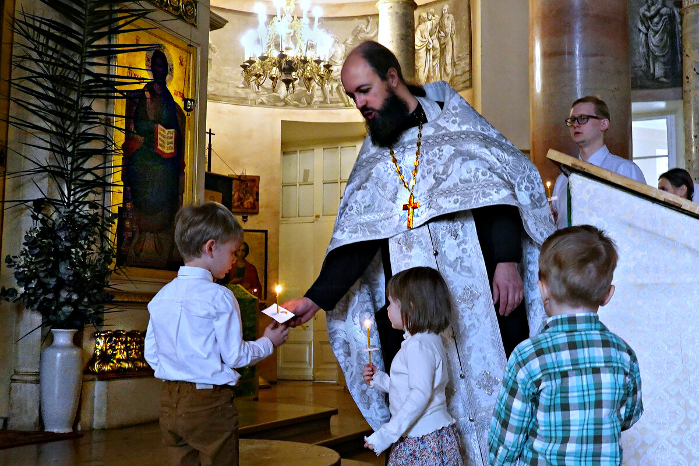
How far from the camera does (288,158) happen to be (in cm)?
1494

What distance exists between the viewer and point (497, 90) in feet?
37.3

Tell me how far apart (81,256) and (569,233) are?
429 centimetres

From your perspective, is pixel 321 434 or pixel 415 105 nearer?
pixel 415 105

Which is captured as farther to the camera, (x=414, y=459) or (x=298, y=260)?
(x=298, y=260)

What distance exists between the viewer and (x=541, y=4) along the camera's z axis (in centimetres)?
643

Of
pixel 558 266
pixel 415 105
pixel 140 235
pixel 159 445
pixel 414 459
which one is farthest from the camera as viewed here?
pixel 140 235

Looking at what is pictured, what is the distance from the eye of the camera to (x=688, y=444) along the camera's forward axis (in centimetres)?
273

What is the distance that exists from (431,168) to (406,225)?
27 centimetres

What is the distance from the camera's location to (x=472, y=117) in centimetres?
322

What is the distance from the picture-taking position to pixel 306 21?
12.8 metres

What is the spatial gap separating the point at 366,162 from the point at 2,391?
3.70m

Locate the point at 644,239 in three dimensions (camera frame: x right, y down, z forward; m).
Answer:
(1.16, 0.02, 2.94)

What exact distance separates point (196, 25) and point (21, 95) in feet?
7.18

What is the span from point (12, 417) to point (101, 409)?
2.06 ft

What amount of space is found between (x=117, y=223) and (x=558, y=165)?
4.22m

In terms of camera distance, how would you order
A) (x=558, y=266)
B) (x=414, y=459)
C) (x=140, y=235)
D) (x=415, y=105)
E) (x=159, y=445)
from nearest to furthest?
(x=558, y=266), (x=414, y=459), (x=415, y=105), (x=159, y=445), (x=140, y=235)

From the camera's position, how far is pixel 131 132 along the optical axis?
6344 mm

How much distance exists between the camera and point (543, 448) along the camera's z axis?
187 centimetres

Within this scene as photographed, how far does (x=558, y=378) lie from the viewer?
1.84 metres

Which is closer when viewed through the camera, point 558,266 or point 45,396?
point 558,266

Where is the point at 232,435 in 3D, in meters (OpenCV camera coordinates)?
(-0.42, 0.73, 2.68)

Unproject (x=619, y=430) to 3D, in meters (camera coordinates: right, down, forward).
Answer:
(0.68, 0.50, 1.88)
